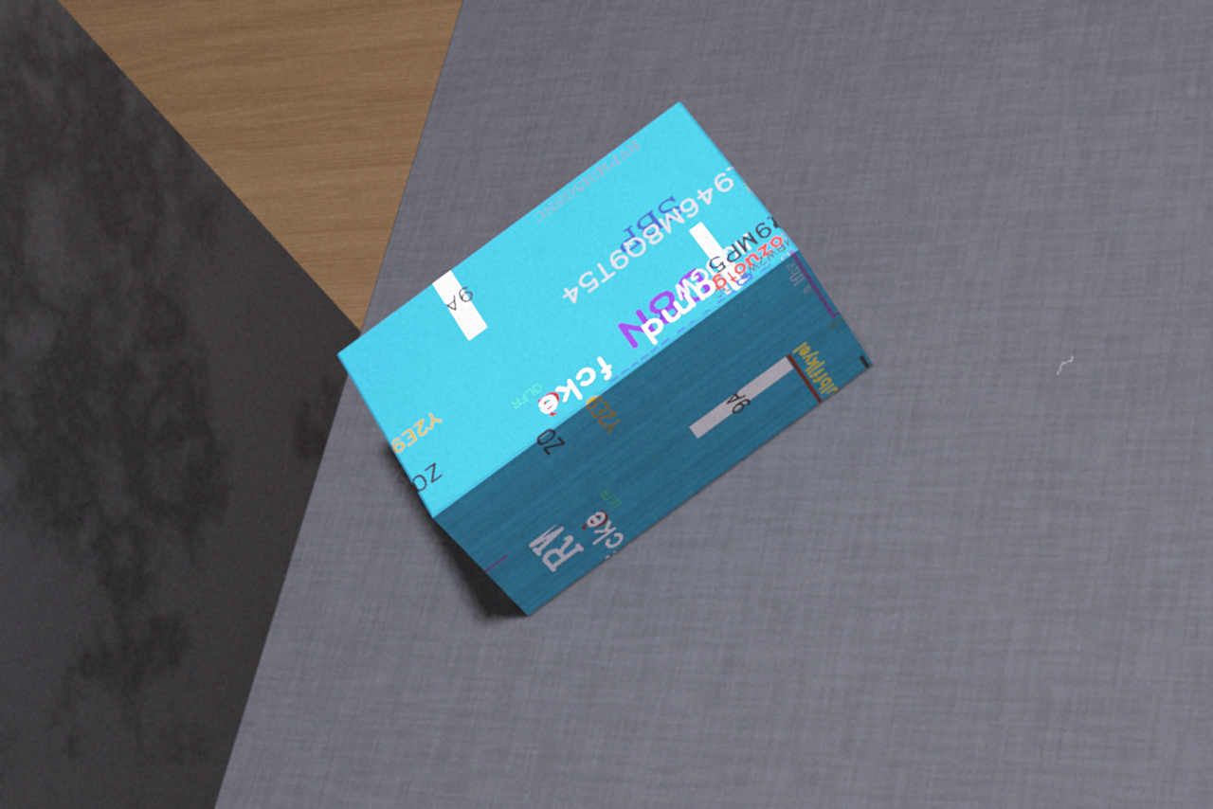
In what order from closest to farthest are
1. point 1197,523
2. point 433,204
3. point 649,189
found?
1. point 1197,523
2. point 649,189
3. point 433,204

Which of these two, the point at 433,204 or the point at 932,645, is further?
the point at 433,204

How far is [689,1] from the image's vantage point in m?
0.948

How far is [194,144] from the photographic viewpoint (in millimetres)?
2296

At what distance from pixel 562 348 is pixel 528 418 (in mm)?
25

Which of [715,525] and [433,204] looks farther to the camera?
[433,204]

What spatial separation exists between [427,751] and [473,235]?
198mm

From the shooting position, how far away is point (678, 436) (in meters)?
0.812

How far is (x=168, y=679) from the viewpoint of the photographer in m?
1.285

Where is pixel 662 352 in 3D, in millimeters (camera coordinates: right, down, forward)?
(17, -15, 785)

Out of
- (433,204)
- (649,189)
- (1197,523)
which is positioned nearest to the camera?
(1197,523)

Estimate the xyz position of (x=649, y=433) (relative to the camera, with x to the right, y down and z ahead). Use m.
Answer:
(0.013, 0.009, 0.806)

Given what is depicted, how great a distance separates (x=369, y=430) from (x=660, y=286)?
0.506 feet

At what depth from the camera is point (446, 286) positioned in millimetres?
832

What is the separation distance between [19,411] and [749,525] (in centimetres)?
48.4

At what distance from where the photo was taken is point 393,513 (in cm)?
88.3

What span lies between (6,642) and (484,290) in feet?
1.466

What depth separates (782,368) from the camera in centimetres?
81.3

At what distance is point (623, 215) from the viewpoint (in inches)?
32.14

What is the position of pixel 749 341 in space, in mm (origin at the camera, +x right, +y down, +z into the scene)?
(43, -19, 798)

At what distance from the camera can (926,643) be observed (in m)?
0.772

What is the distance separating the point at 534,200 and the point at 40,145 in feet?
1.201
